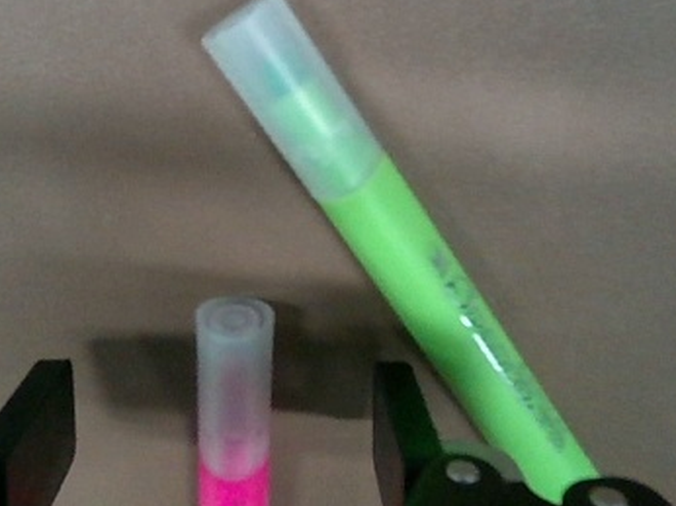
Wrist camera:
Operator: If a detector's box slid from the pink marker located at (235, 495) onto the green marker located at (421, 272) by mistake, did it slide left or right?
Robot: Right.
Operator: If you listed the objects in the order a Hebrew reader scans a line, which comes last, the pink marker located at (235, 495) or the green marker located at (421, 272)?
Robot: The pink marker.
